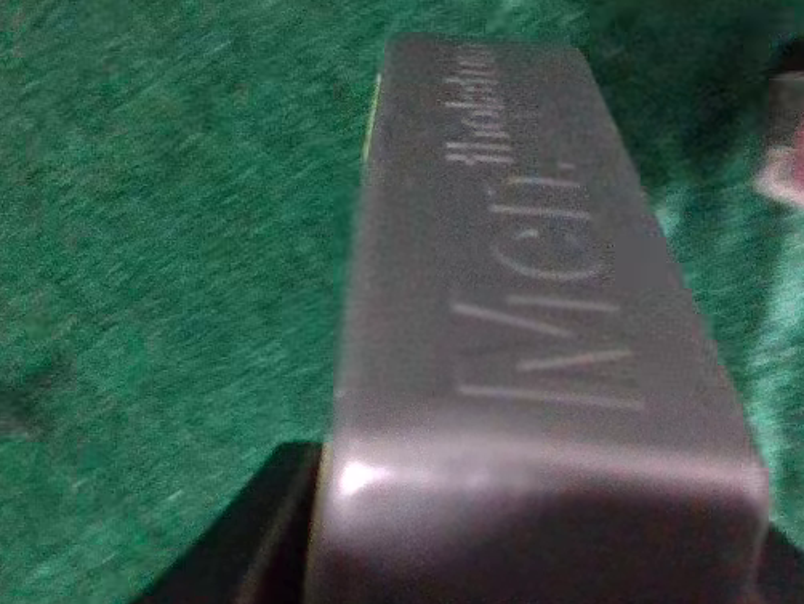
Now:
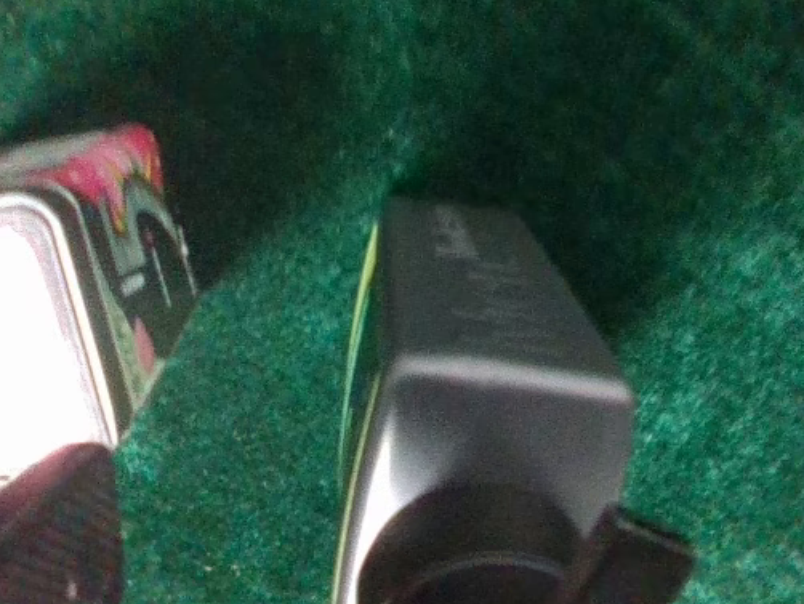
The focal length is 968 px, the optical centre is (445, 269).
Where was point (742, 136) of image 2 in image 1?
out of view
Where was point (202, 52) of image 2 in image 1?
out of view
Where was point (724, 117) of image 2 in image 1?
out of view
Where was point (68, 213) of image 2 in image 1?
out of view
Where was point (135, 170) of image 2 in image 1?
out of view
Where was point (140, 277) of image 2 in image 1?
out of view
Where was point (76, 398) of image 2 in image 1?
out of view
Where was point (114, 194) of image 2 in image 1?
out of view
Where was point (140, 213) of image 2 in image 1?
out of view
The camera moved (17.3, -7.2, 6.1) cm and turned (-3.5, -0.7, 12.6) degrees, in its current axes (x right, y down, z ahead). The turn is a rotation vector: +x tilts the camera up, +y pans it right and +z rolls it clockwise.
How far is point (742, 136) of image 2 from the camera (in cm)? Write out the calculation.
Same point in image 1: out of view, so can't triangulate
Depth ≈ 21.9 cm
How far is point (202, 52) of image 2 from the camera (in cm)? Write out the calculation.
Same point in image 1: out of view, so can't triangulate
Depth ≈ 20.3 cm
